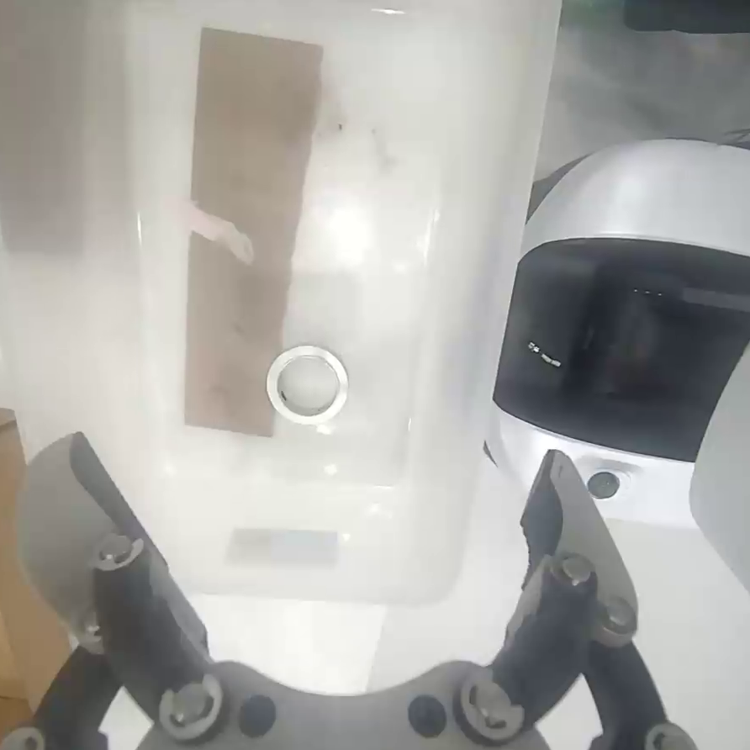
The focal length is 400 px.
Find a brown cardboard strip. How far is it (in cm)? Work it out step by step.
Position in the image: (253, 161)
Edge pixels: (234, 432), (262, 37)
Size in pixels = √((262 − 234)² + (432 − 37)²) = 396 px
True size ≈ 22.0 cm
Depth = focal length × true size / size in pixels = 400 × 22.0 / 396 = 22.2 cm
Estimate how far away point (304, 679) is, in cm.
35.1
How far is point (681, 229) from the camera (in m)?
0.531
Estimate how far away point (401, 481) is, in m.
0.283
